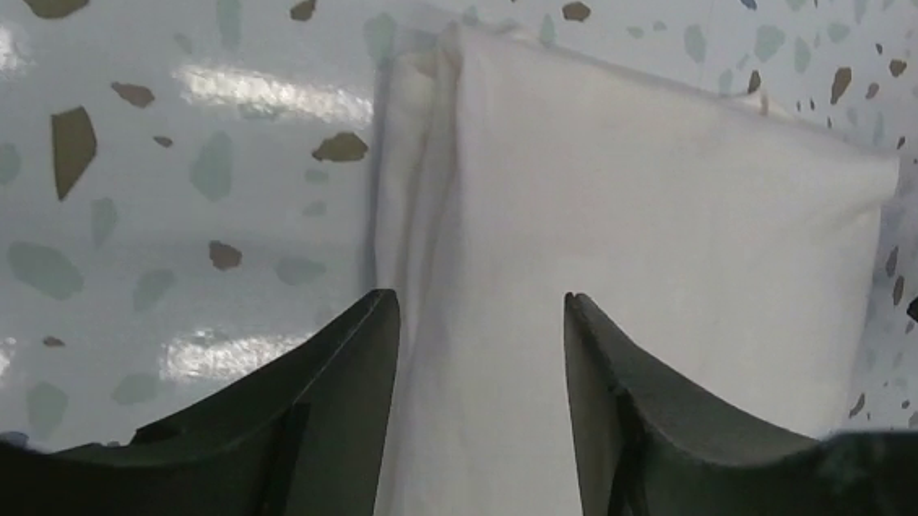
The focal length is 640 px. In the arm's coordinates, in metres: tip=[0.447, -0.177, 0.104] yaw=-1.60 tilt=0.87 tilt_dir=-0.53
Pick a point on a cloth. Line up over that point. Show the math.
Cloth: pixel (548, 174)
Spot straight below the gripper: (361, 242)
Offset right in the picture ≈ 0.079 m
Offset up in the picture ≈ 0.023 m
Picture right, in the arm's axes = (cos(yaw), sin(yaw)) = (cos(-1.60), sin(-1.60)) = (-0.029, -1.000)
Picture up, in the arm's axes = (-sin(yaw), cos(yaw)) = (1.000, -0.029)
Move = offset right × picture right + offset up × picture up = 0.079 × (-0.029, -1.000) + 0.023 × (1.000, -0.029) = (0.021, -0.080) m
New position = tip + move = (0.447, -0.177) + (0.021, -0.080) = (0.468, -0.257) m
Distance to move = √(0.021² + (-0.080)²) = 0.083 m
Lined up to begin with (within 0.02 m)? 0.083 ≥ 0.02, so no
